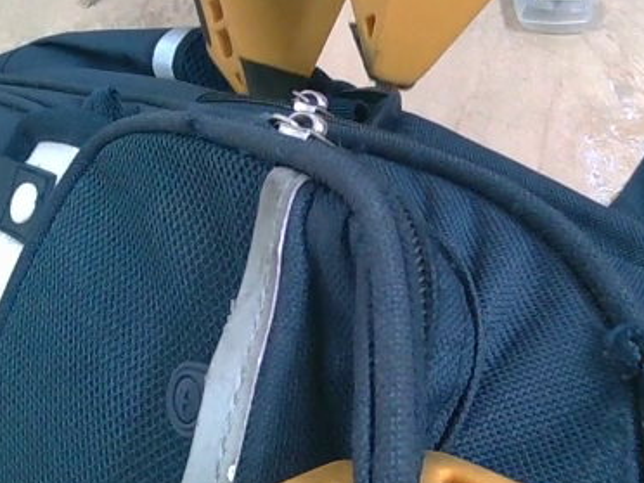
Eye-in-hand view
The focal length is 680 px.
### Camera-to-spot at (589,191) range? In inches, please. Reply in plain English.
The depth is 13.2in.

### Which one is farther, camera-wise: the spot at (269,205) or the spot at (511,122)? Reply in plain English.
My answer is the spot at (511,122).

### Give the depth of the spot at (589,433) relative to the camera. In inches, please. Reply in plain English.
That's 3.8in.

